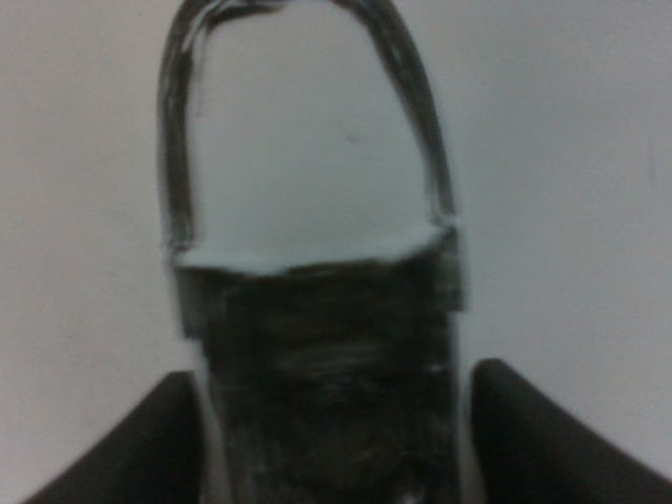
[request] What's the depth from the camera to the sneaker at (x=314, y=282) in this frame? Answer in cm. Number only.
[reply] 8.5
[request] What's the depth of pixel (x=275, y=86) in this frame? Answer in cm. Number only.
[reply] 8.6
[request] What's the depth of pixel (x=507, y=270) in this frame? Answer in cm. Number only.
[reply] 13.4
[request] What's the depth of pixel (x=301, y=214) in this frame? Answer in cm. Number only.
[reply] 8.6
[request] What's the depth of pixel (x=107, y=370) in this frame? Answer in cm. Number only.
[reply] 13.4
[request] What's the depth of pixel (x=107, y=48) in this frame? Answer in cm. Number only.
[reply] 12.0
